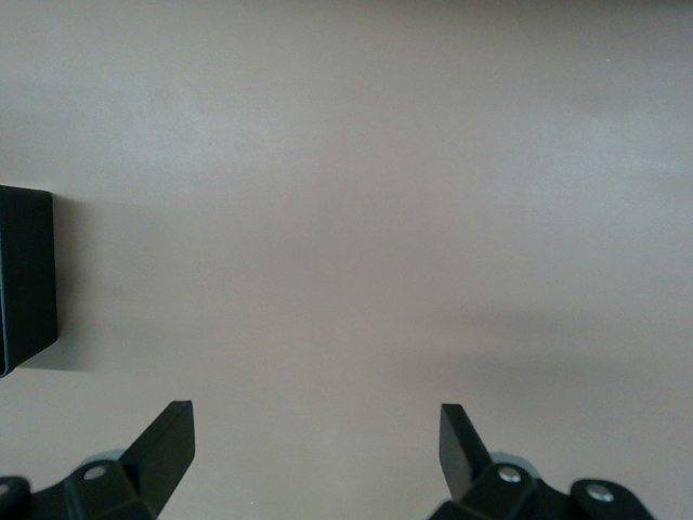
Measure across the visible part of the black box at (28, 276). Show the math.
Real size ≈ 21.8 cm
Edge pixels: (28, 190), (28, 358)
Size in pixels = 358 − 190 = 168 px
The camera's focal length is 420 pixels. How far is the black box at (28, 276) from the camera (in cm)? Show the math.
Distance from the camera = focal length × real size / size in pixels = 420 × 21.8 / 168 = 54.5 cm
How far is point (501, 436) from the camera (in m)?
0.625
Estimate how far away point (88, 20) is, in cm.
54.4
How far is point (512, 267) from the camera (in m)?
0.589
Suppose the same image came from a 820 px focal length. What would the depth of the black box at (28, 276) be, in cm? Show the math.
Distance from the camera = focal length × real size / size in pixels = 820 × 21.8 / 168 = 106.4 cm
